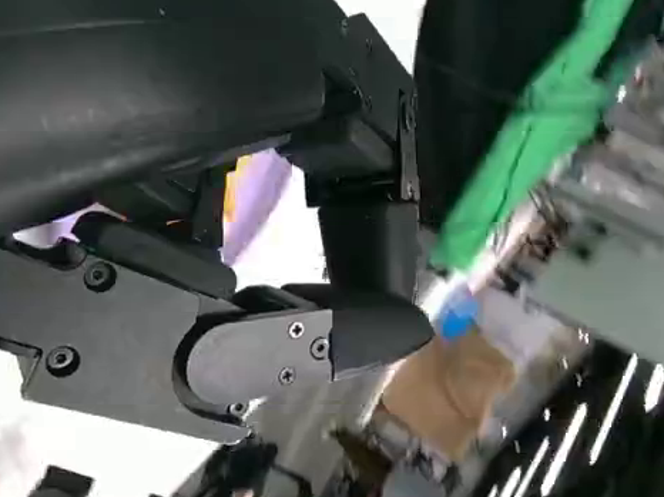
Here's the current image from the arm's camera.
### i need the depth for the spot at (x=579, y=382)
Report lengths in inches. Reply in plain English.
Measured from the camera, the spot at (x=579, y=382) is 179.8 in away.

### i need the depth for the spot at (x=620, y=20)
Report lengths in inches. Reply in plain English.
Measured from the camera, the spot at (x=620, y=20) is 30.9 in away.

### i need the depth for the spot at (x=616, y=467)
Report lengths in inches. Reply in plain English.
Measured from the camera, the spot at (x=616, y=467) is 144.0 in away.

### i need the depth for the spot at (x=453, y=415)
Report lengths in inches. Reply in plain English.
Measured from the camera, the spot at (x=453, y=415) is 51.5 in away.

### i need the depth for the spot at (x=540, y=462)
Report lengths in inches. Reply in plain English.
Measured from the camera, the spot at (x=540, y=462) is 171.9 in away.

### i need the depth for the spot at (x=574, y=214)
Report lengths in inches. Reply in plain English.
Measured from the camera, the spot at (x=574, y=214) is 51.2 in away.

